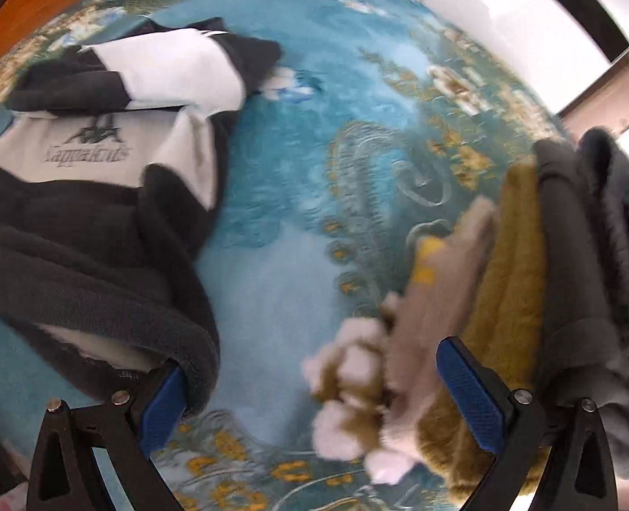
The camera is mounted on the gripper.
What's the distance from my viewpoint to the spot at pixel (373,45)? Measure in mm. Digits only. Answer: 408
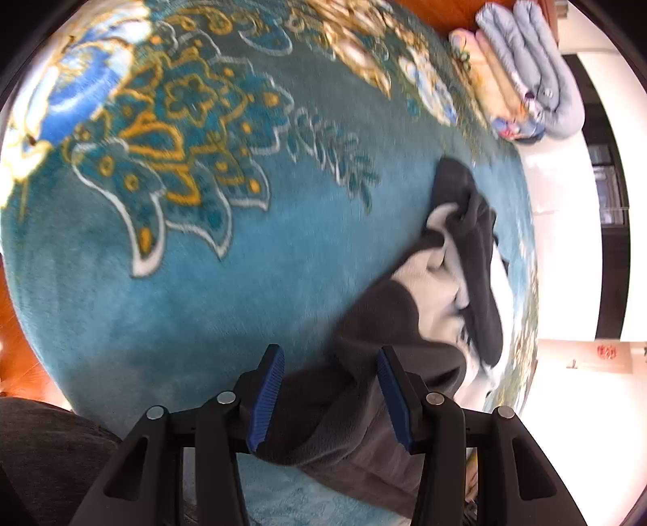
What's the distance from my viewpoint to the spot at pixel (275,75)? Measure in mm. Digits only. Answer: 143
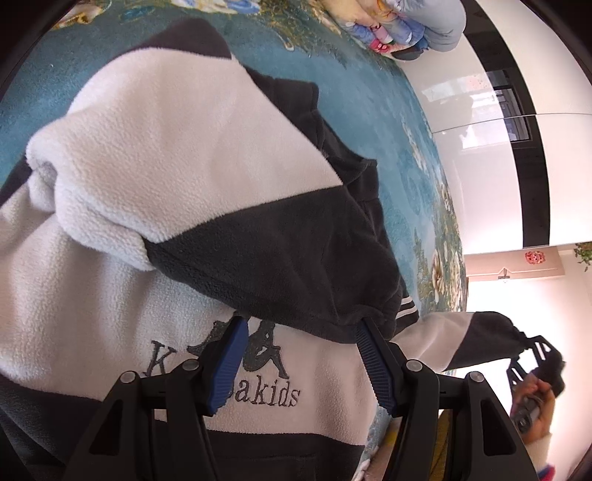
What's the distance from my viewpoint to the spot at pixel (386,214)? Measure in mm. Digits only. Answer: 346
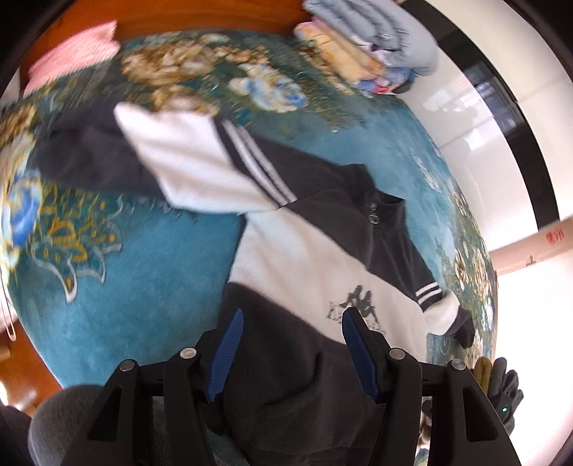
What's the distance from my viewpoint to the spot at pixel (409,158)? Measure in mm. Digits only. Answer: 665
